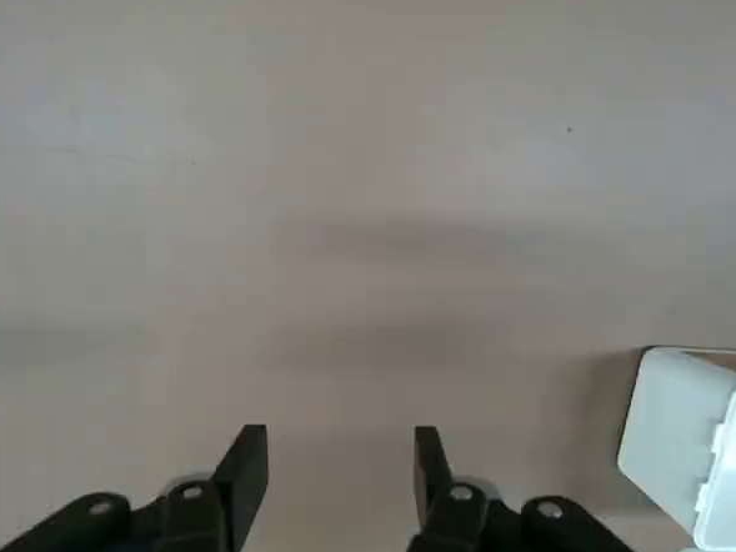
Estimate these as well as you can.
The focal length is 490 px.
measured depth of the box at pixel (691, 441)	15 in.
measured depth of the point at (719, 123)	17 in.
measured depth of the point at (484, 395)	17 in.
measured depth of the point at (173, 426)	15 in.
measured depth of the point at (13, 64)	13 in.
